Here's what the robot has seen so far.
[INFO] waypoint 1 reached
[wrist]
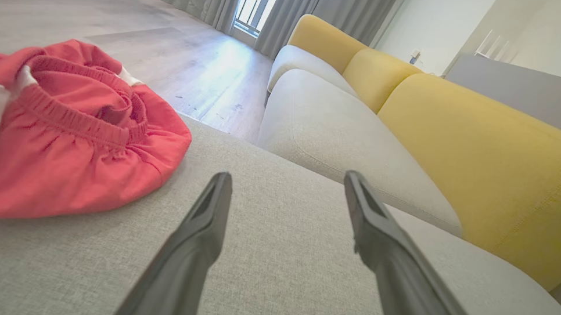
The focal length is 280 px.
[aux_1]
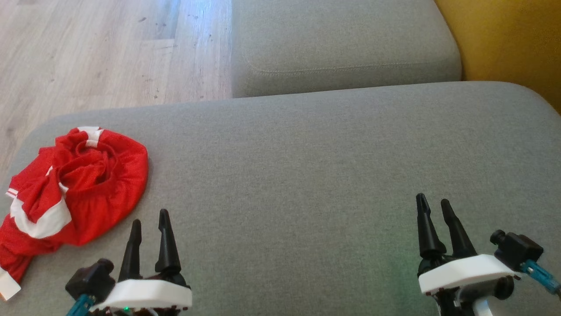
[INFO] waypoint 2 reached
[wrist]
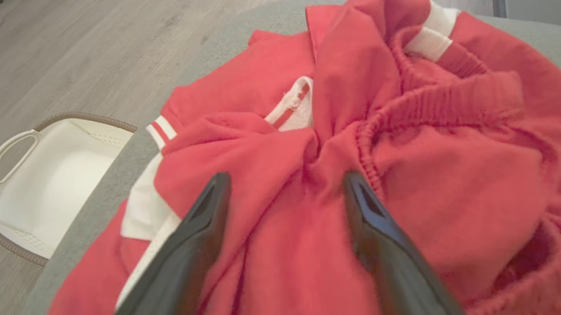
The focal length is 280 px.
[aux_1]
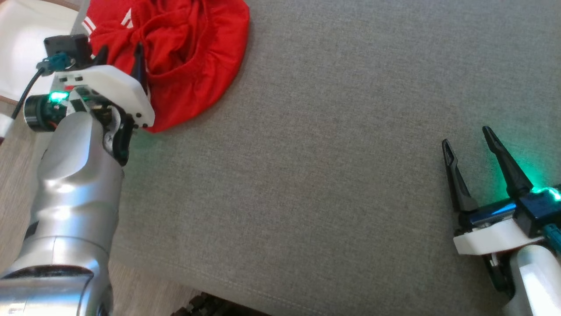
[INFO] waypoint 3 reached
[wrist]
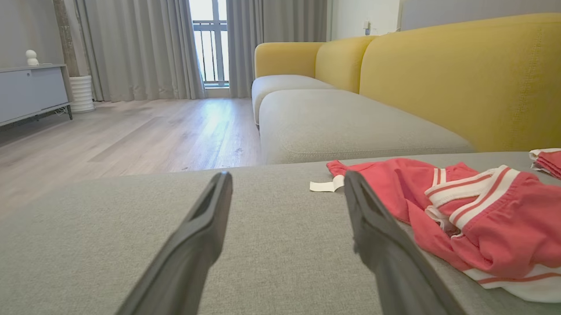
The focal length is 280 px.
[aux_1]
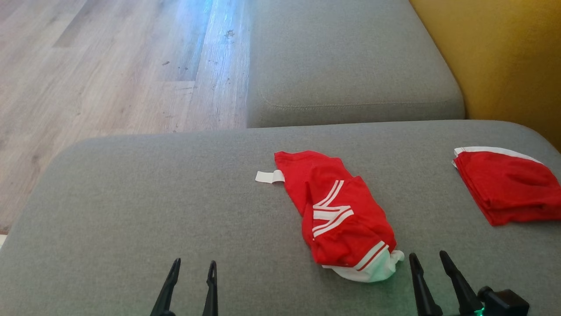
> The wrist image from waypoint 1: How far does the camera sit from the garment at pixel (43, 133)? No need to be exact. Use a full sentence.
The distance from the camera to the garment at pixel (43, 133) is 19 centimetres.
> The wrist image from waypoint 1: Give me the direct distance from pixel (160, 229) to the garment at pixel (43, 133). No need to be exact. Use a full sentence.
The straight-line distance between pixel (160, 229) and the garment at pixel (43, 133) is 11 centimetres.
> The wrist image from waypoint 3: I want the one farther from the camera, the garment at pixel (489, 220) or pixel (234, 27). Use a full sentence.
Of the garment at pixel (489, 220) and pixel (234, 27), the camera is farther from pixel (234, 27).
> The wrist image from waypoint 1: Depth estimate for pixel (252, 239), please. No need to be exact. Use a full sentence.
Pixel (252, 239) has a depth from the camera of 27 centimetres.
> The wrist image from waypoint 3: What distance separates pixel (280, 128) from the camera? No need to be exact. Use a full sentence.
By my estimate, pixel (280, 128) is 91 centimetres from the camera.
